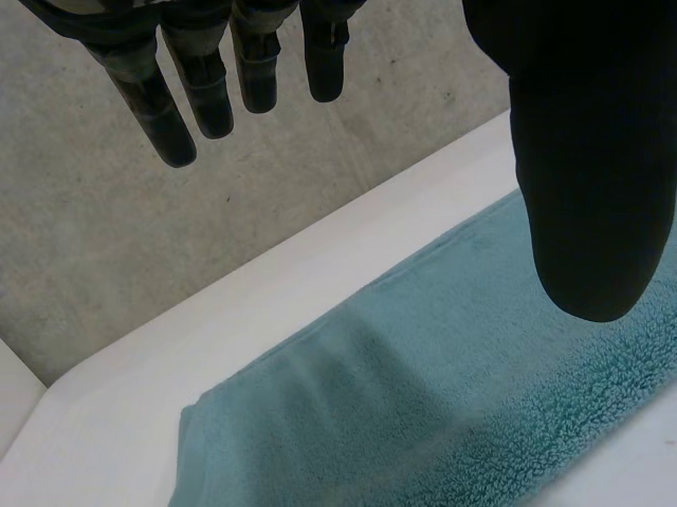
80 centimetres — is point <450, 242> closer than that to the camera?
yes
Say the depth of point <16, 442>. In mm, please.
Roughly 452 millimetres from the viewpoint.
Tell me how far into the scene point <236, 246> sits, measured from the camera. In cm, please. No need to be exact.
Its depth is about 65 centimetres.
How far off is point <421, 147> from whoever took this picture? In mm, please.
It's about 726 millimetres away.
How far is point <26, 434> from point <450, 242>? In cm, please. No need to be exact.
The distance is about 51 centimetres.
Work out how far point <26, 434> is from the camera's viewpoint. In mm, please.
That's 458 millimetres.
